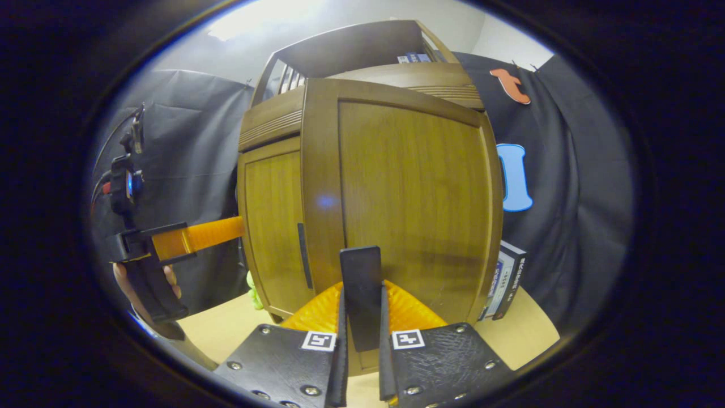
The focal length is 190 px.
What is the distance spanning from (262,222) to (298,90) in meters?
0.334

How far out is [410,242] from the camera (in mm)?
172

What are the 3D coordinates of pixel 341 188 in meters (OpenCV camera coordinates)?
(-0.020, -0.020, 0.158)

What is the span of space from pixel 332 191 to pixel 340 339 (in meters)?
0.126

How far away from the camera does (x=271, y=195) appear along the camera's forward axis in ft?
1.084

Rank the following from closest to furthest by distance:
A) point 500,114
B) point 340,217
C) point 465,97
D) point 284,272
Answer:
point 340,217
point 465,97
point 284,272
point 500,114

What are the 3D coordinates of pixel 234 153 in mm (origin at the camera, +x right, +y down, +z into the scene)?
(-564, -270, 608)

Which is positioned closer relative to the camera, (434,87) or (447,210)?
(447,210)

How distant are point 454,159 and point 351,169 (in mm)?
120

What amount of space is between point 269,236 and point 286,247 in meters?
0.049

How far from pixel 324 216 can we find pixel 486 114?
0.968 feet

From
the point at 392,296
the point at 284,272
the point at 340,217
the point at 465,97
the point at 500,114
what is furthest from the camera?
the point at 500,114

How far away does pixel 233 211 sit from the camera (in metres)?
0.589

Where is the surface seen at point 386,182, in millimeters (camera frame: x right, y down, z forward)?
(21, -28, 165)

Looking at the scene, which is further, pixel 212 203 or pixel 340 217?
pixel 212 203

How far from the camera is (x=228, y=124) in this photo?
1.893 feet

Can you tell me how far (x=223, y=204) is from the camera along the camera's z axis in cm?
56.2

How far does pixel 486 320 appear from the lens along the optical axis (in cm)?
36.1

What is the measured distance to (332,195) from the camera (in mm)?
155

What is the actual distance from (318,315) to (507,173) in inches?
29.80

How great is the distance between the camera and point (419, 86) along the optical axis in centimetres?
23.1

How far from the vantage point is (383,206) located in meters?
0.165

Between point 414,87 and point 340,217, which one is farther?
point 414,87
